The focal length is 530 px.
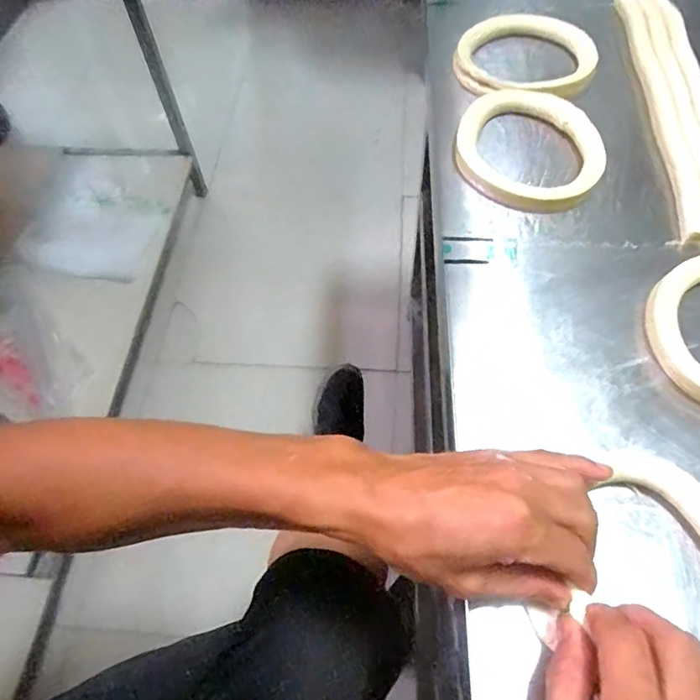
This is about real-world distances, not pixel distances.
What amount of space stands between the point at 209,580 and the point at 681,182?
103.8 cm

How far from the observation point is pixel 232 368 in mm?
1399

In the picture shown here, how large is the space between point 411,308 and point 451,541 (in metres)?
1.050

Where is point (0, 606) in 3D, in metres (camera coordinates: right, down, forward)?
(-0.586, 0.430, 0.895)

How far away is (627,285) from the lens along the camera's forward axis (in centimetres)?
44.1

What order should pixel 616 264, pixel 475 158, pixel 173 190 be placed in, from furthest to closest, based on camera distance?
pixel 173 190, pixel 475 158, pixel 616 264

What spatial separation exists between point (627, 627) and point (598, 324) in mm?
231

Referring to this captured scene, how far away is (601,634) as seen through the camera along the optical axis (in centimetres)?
26.2

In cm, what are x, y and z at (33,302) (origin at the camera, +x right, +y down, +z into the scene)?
(-76.3, -11.4, 128.6)

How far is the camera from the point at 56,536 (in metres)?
0.311

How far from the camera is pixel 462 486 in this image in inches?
10.96

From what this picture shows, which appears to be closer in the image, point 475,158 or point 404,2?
point 475,158

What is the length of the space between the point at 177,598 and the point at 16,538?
85.6 cm

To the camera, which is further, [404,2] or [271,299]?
[404,2]

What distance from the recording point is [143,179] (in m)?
1.587

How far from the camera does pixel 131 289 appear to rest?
132.2 centimetres

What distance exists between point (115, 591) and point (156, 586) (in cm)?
7.6

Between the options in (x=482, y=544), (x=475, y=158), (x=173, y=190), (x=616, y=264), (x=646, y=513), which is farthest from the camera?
(x=173, y=190)

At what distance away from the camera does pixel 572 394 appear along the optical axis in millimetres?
388

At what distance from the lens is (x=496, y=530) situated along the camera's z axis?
0.851ft

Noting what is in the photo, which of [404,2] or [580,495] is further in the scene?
[404,2]

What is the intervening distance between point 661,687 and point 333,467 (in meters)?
0.184

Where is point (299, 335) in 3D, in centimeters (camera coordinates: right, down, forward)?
(-15.2, -4.4, 159.3)
